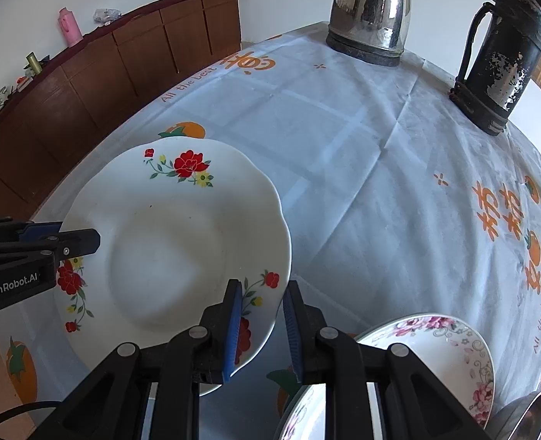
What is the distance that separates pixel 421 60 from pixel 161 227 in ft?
2.091

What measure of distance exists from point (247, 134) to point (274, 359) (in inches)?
8.24

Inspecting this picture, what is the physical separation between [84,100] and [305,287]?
1.828m

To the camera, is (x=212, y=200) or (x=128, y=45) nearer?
(x=212, y=200)

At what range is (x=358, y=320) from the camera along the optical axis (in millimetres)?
154

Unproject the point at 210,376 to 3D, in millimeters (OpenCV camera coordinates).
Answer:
(-19, 50, 63)

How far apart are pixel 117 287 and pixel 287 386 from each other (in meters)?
0.140

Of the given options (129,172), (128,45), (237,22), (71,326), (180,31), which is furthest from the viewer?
(237,22)

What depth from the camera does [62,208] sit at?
0.642 ft

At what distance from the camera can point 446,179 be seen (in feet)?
0.704

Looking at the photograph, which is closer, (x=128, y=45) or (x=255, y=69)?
(x=255, y=69)

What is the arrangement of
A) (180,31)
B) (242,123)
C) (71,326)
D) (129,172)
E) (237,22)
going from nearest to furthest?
(71,326) → (129,172) → (242,123) → (180,31) → (237,22)

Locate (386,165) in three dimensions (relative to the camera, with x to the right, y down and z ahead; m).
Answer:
(0.119, -0.056, 0.219)

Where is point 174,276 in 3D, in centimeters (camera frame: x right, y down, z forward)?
(-6.5, 3.8, 14.9)

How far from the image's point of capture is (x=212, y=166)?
0.159m

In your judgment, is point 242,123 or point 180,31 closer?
point 242,123

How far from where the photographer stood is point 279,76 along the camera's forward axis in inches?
11.65

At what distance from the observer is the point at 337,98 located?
0.891 feet

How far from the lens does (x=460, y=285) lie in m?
0.161

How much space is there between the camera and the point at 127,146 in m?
0.234

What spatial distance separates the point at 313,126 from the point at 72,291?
0.273 meters

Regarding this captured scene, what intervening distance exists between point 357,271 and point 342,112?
0.191 m

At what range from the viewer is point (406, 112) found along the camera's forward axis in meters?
0.269
